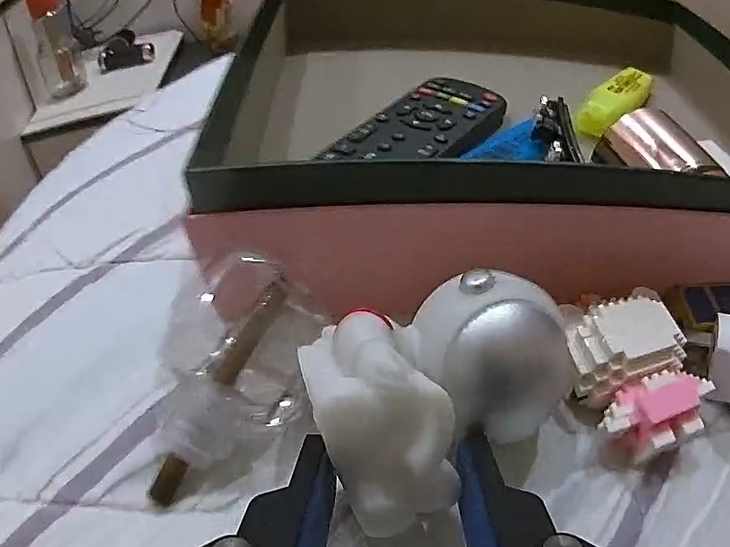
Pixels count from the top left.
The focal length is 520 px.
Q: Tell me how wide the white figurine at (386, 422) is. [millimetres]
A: Around 27 mm across.
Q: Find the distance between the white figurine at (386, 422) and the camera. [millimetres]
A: It's about 102 mm away.
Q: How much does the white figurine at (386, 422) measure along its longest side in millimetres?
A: Roughly 47 mm.
